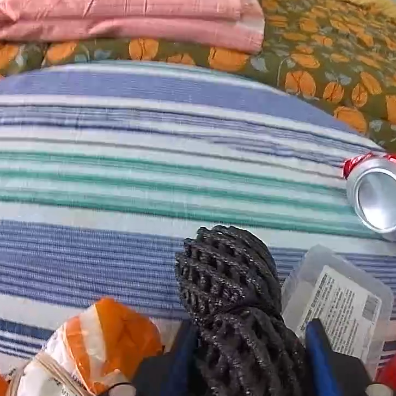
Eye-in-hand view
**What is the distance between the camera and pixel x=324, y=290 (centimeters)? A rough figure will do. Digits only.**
16

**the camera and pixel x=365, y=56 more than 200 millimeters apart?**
Yes

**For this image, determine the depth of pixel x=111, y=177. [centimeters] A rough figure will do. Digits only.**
23

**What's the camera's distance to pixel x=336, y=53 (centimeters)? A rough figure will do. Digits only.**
43

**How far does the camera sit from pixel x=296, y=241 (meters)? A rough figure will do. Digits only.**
0.22

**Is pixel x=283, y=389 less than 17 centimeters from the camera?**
Yes

